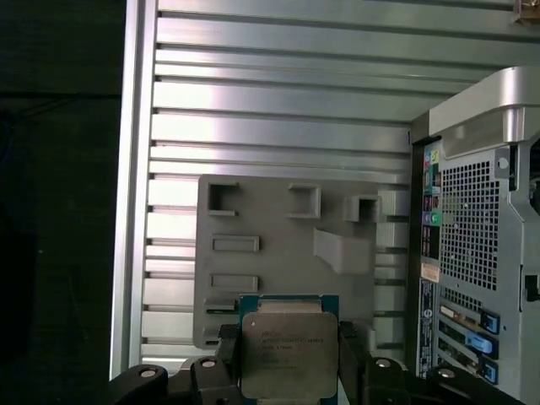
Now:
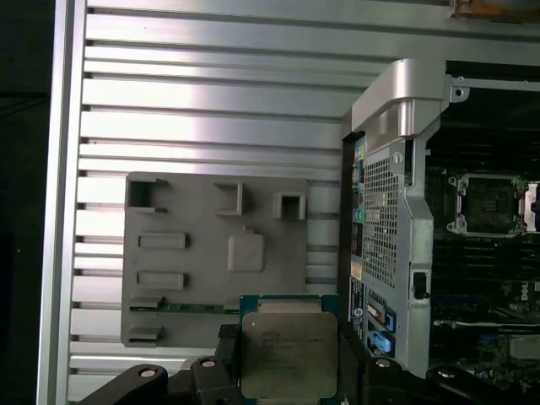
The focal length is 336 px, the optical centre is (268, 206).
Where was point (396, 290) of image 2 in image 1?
[500, 292]
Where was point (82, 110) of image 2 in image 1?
[152, 113]
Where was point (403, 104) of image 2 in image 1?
[510, 110]
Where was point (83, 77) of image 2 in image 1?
[154, 80]
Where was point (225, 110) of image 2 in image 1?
[294, 113]
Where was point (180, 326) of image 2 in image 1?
hidden
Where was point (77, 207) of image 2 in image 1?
[147, 210]
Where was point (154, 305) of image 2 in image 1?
[231, 307]
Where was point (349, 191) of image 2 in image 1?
[418, 194]
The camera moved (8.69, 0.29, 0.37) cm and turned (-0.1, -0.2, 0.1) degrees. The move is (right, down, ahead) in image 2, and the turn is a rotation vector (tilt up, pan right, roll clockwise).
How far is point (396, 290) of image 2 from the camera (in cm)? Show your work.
In image 1: (500, 292)
Lens distortion: small
Without the rotation = (500, 292) rotated by (0.1, 0.2, -0.1) degrees = (502, 291)
Parallax in x = 502 − 396 = 106 px
Pixels from centre = 502 − 268 = 234 px
Depth = (focal length × move right − pixels from centre × move ahead) / parallax = (336 × 8.69 − 234 × 0.37) / 106 = (2919.84 − 86.58) / 106 = 2833.26 / 106 = 26.7 cm
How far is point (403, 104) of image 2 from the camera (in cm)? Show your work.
In image 1: (510, 110)
Lens distortion: small
Without the rotation = (510, 110) rotated by (0.1, 0.2, -0.1) degrees = (512, 109)
Parallax in x = 512 − 403 = 109 px
Pixels from centre = 512 − 268 = 244 px
Depth = (focal length × move right − pixels from centre × move ahead) / parallax = (336 × 8.69 − 244 × 0.37) / 109 = (2919.84 − 90.28) / 109 = 2829.56 / 109 = 26.0 cm
